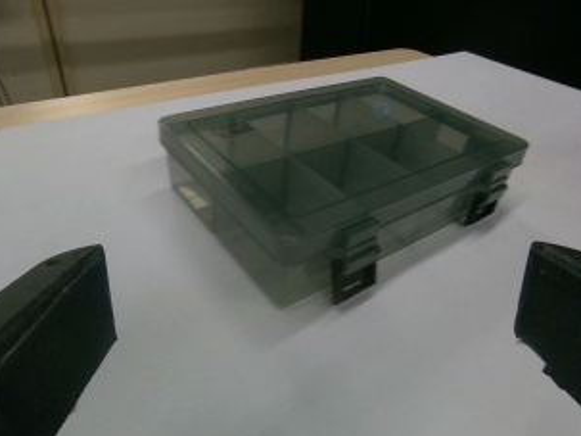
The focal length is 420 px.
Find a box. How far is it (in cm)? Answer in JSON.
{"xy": [369, 196], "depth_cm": 20.0}
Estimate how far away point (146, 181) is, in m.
0.277
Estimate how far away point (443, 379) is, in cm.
17.6
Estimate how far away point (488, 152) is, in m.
0.248
